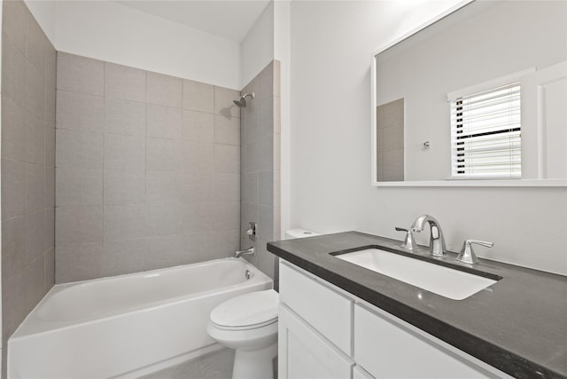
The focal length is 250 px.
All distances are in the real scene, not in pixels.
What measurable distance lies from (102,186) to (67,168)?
252 millimetres

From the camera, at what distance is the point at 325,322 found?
0.79 m

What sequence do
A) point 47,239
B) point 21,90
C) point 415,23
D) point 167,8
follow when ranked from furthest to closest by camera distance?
point 167,8 > point 47,239 > point 21,90 > point 415,23

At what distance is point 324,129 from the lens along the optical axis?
1632 millimetres

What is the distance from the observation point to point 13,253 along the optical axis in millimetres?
1266

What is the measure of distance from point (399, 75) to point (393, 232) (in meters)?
0.73

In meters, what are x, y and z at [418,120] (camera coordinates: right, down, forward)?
(0.58, -0.30, 1.07)

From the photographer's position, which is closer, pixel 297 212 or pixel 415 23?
pixel 415 23

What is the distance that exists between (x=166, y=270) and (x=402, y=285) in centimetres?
208

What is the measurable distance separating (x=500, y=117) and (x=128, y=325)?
2.05 meters

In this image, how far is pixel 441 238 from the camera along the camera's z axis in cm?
92

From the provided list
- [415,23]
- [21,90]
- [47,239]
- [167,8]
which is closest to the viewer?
[415,23]

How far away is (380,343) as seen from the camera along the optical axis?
0.61 metres

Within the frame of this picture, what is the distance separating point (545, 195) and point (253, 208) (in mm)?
1884

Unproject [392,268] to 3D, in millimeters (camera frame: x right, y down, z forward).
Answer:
(441, 318, 1002)

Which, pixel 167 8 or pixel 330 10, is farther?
pixel 167 8

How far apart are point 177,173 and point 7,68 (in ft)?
3.98

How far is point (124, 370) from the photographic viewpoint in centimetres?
146

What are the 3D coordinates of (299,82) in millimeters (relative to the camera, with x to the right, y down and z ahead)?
(125, -816, 1892)

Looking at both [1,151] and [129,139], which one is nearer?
[1,151]

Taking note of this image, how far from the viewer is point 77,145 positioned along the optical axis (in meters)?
1.90

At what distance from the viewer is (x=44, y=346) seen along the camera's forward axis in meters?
1.29

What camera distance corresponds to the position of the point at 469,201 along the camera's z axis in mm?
901
